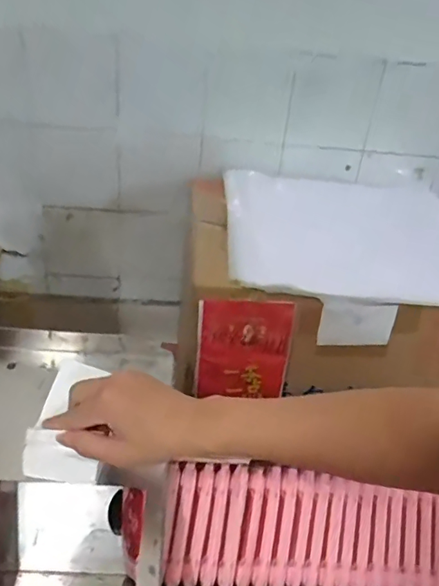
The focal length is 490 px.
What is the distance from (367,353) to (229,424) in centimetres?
36.4

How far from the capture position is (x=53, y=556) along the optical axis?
20.86 inches

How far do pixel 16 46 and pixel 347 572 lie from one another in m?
0.89

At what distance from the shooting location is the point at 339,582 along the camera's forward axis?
491mm

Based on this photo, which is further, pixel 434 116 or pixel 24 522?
pixel 434 116

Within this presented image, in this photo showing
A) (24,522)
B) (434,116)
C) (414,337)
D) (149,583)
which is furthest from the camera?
(434,116)

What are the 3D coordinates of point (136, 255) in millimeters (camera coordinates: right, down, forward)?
(-172, -77, 1014)

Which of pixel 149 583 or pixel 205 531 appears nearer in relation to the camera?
pixel 149 583

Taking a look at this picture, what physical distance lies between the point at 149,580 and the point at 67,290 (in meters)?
0.75

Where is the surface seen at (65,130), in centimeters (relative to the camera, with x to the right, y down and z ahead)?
(-28.6, -30.1, 90.8)

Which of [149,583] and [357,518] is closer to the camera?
[149,583]

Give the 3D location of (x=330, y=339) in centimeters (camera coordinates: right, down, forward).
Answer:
(15.3, 6.3, 67.6)

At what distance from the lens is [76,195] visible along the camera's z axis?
3.230 ft

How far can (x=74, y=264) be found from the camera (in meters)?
1.00

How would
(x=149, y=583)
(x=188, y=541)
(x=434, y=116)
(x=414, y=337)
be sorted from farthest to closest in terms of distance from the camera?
(x=434, y=116)
(x=414, y=337)
(x=188, y=541)
(x=149, y=583)

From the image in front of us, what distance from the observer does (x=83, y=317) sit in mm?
1089

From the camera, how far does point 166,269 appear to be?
1.04 metres

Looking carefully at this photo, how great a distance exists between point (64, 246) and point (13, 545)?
22.94 inches

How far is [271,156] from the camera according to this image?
3.145 ft

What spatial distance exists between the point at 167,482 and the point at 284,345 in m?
0.25

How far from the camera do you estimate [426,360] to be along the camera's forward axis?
28.02 inches

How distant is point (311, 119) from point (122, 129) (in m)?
0.35

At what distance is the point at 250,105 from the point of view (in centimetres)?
86.0
